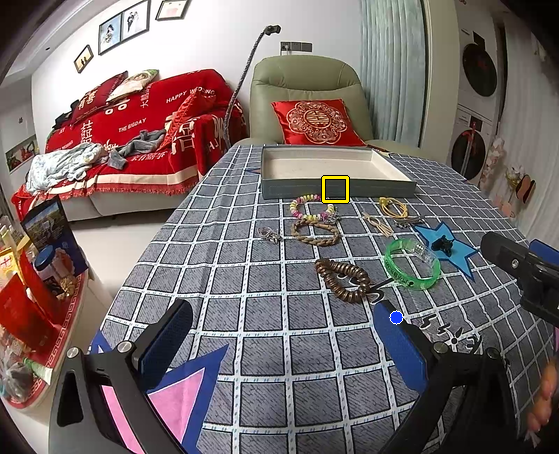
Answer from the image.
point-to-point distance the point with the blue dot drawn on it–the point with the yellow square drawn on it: 28.7 centimetres.
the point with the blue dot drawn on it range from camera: 8.5 centimetres.
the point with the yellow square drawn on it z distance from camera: 34.3 centimetres.
